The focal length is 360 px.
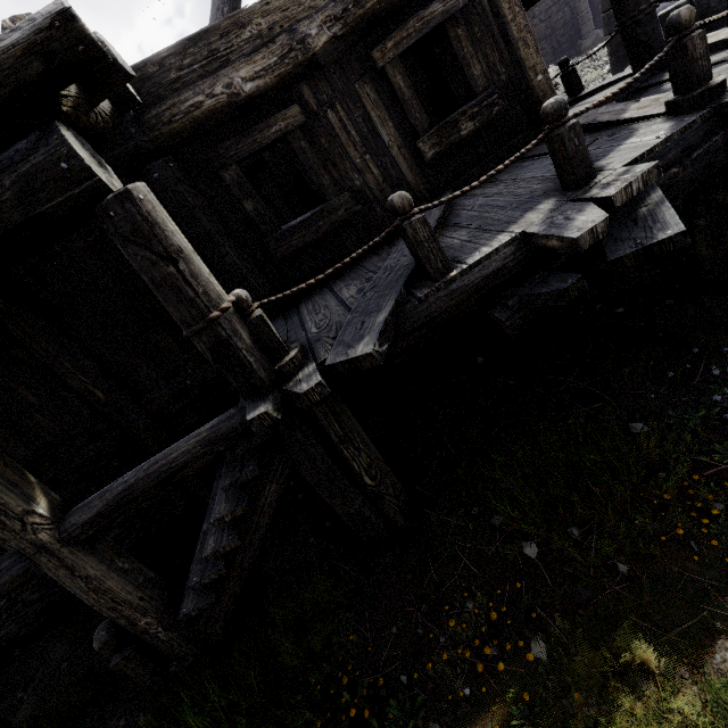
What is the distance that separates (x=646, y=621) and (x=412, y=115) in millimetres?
5583

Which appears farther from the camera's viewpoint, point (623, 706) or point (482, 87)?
point (482, 87)

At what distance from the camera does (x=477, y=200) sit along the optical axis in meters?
4.34

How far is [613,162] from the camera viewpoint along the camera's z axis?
3.33 m

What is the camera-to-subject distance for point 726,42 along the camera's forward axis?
4598 millimetres

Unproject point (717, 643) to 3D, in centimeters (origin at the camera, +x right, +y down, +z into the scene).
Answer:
(210, 166, 217)

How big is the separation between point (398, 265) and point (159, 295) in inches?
87.2

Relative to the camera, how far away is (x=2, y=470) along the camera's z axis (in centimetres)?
294

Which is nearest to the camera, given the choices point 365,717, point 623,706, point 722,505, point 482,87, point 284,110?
point 623,706

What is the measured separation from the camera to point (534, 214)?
327 cm

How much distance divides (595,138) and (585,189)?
1.54 m

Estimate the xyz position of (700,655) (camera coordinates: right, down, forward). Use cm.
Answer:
(196, 170, 212)

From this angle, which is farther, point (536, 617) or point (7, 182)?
point (536, 617)

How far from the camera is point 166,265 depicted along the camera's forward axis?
8.71 ft

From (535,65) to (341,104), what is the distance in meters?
2.64

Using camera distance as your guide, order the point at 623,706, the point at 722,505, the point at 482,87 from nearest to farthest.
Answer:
the point at 623,706
the point at 722,505
the point at 482,87

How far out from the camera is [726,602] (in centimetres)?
228

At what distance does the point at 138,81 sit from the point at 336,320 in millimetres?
3509

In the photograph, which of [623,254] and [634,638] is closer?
[634,638]

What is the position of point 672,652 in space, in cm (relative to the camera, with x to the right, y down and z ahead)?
(190, 177, 224)

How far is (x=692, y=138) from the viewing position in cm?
326

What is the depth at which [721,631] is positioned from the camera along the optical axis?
2.15m

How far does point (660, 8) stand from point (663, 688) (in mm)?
26922
